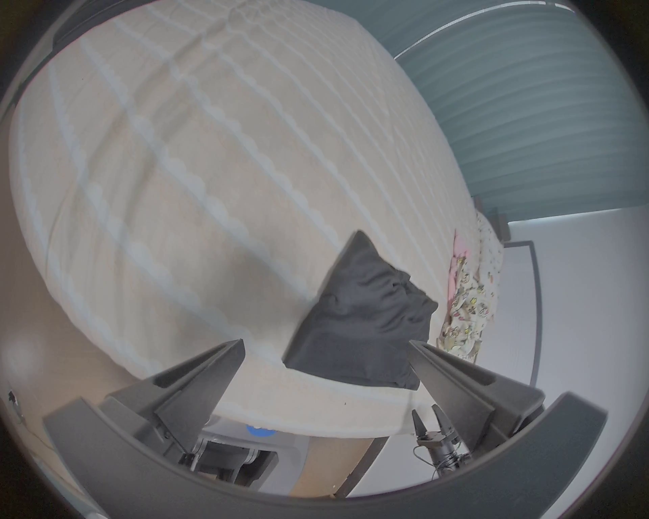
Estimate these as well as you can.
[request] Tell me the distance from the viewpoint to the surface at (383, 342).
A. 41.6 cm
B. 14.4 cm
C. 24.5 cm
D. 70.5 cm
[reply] C
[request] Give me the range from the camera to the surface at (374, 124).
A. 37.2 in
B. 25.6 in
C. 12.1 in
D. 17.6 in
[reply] C
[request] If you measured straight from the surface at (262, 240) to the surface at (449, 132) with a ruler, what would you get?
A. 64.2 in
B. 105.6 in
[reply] A
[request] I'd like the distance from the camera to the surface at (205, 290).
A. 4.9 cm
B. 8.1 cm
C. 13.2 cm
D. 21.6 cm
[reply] C
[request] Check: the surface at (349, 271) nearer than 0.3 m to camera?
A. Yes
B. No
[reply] A
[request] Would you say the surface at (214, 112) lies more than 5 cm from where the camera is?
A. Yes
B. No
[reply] A
